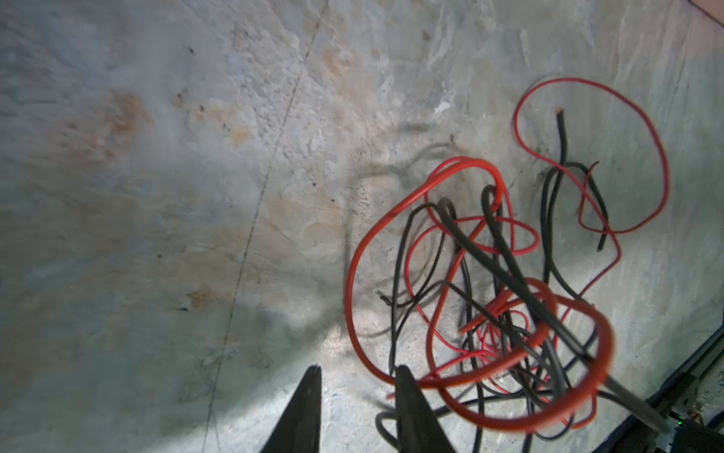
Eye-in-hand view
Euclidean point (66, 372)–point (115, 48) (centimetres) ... 9.8
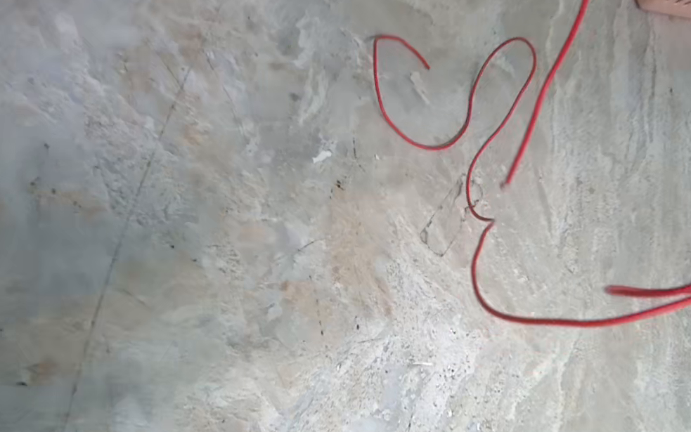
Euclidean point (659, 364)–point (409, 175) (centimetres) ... 22.9
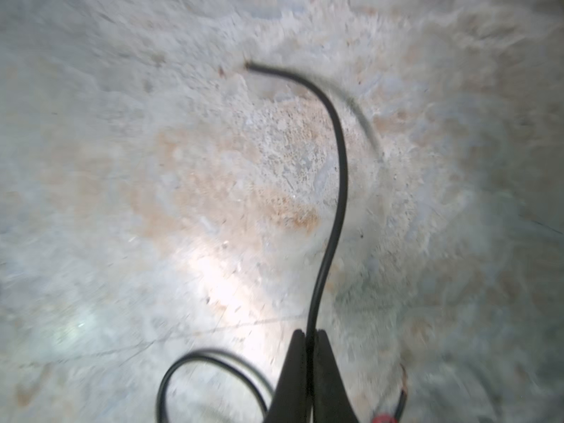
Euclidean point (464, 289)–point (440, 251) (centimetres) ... 2.2
